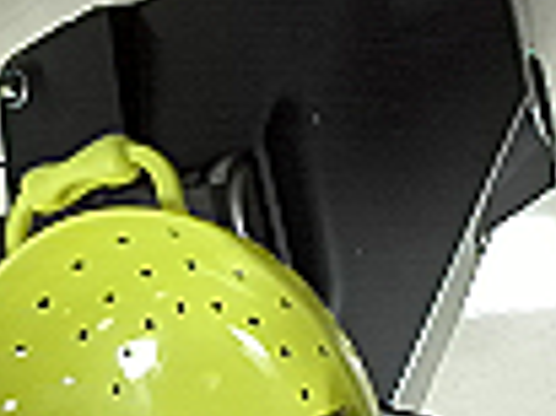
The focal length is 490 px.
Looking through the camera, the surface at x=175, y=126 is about 0.594 metres away.
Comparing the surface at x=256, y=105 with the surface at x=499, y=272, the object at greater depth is the surface at x=499, y=272.
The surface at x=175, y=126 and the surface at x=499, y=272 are 0.475 metres apart.
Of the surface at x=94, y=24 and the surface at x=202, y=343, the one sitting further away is the surface at x=94, y=24.
